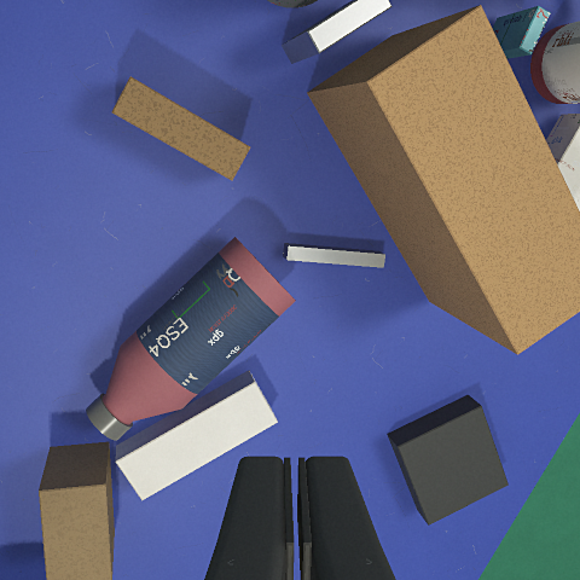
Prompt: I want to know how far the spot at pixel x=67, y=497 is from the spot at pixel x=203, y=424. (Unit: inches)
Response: 3.9 inches

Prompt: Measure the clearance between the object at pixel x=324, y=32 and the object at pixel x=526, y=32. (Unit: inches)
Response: 3.7 inches

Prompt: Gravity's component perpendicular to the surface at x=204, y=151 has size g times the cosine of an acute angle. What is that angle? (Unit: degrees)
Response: 0 degrees

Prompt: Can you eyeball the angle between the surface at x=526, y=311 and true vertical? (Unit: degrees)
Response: 90 degrees

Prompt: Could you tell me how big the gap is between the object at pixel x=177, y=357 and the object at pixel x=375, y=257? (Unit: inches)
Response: 0.6 inches

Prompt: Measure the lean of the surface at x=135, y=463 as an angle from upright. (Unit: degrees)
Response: 90 degrees

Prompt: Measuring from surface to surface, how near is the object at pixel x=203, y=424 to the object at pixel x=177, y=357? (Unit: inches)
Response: 0.5 inches

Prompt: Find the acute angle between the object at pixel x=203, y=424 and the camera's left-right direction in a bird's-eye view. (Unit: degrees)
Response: 27 degrees

